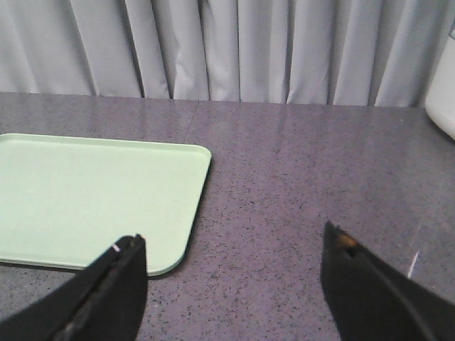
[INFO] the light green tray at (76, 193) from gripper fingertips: 16.5 inches
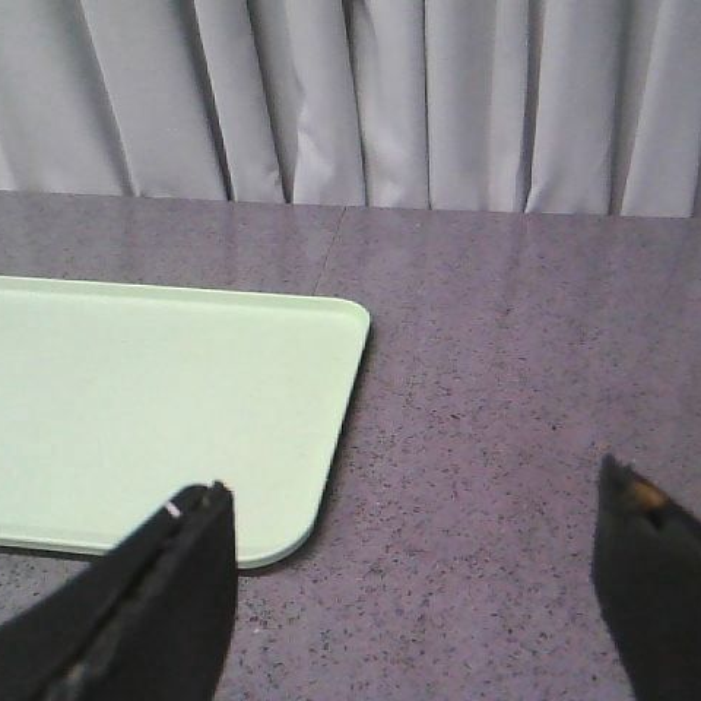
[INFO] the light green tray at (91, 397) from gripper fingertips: 16.4 inches
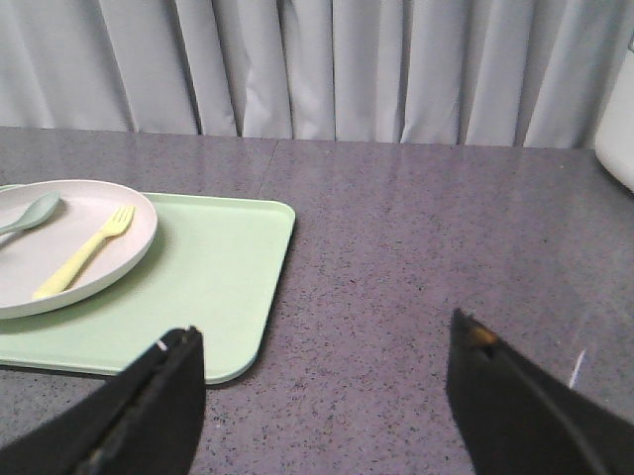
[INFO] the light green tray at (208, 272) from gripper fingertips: 14.8 inches
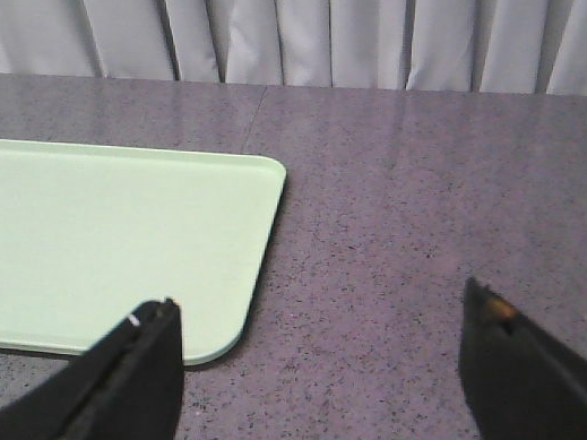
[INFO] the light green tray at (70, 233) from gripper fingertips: 16.4 inches
